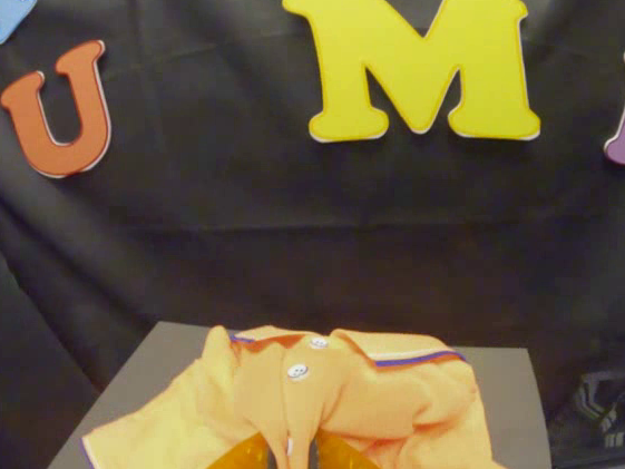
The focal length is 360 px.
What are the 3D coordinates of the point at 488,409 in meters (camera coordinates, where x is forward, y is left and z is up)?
(0.222, -0.140, -0.148)

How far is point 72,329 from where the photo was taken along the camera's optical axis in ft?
2.548

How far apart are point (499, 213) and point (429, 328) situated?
31.0 cm

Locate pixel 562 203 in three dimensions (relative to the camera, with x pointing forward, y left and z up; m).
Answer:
(0.546, -0.460, 0.090)

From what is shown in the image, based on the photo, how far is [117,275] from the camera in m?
0.732

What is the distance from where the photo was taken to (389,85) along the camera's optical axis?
18.95 inches

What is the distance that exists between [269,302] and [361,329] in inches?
8.01

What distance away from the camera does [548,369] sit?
27.90 inches

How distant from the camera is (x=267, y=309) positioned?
2.385 feet

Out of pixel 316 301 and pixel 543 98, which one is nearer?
pixel 543 98

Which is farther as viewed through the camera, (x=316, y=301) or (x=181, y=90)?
(x=316, y=301)

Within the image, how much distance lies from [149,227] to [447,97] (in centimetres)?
59.8

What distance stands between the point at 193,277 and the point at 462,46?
0.704 metres

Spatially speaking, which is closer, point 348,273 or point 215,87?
point 215,87

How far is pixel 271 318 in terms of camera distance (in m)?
0.737

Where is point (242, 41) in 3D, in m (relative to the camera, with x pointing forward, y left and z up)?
(0.470, 0.101, 0.350)

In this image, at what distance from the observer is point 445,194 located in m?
0.570

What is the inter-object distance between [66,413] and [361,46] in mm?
1147

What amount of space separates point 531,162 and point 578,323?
18.53 inches

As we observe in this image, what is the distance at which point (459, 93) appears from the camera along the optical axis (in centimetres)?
46.9

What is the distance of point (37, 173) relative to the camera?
61.7 cm
